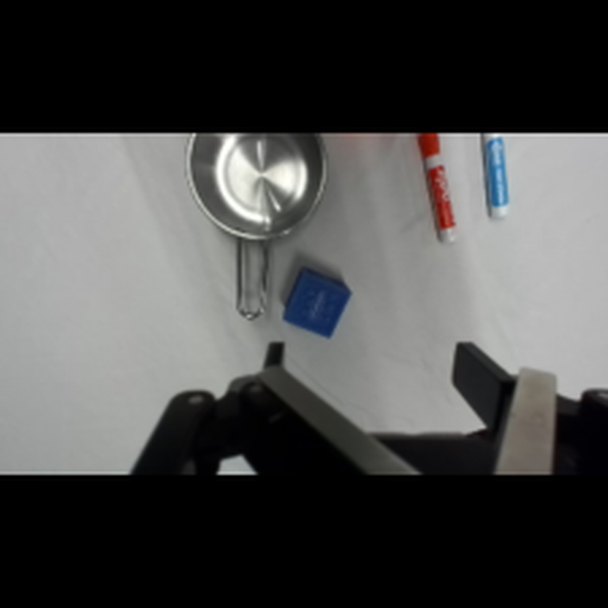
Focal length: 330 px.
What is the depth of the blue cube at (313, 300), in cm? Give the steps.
Physical size ≈ 5.5 cm
Endpoints: (292, 292), (340, 311)
Size in the image = √((340 - 292)² + (311 - 292)²) = 52 px
Distance = focal length · physical size / size in the image = 330 · 5.5 / 52 = 34.9 cm
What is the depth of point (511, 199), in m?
0.376
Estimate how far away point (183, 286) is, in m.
0.388
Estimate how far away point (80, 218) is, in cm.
36.6
